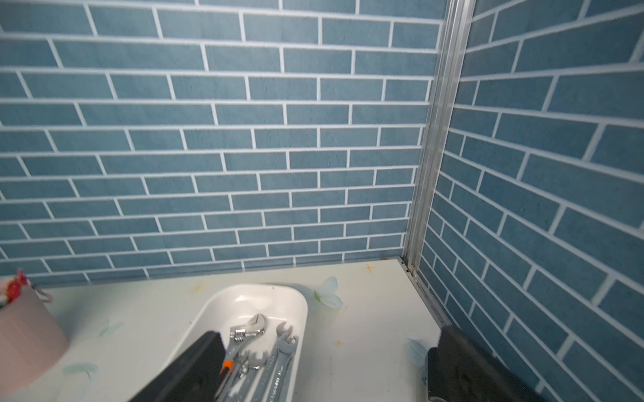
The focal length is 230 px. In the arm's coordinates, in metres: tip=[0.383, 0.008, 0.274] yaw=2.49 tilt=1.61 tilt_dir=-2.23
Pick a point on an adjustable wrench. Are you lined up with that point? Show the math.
Adjustable wrench: pixel (256, 323)
Going straight down, the gripper lands: below the picture
Offset right in the picture ≈ -0.121 m
Offset up in the picture ≈ 0.220 m
Picture right, in the arm's axes = (cos(yaw), sin(yaw)) = (cos(2.49), sin(2.49)) = (-0.795, 0.606)
Picture up, in the arm's axes = (-sin(yaw), cos(yaw)) = (-0.606, -0.795)
Move = offset right · picture right + offset up · picture up = -0.121 · (-0.795, 0.606) + 0.220 · (-0.606, -0.795) = (-0.037, -0.248) m
Target = tip + move = (0.383, 0.008) + (-0.037, -0.248) = (0.346, -0.240) m
Distance to move = √((-0.037)² + (-0.248)²) = 0.251 m
Lined up (within 0.02 m)? 0.251 ≥ 0.02, so no
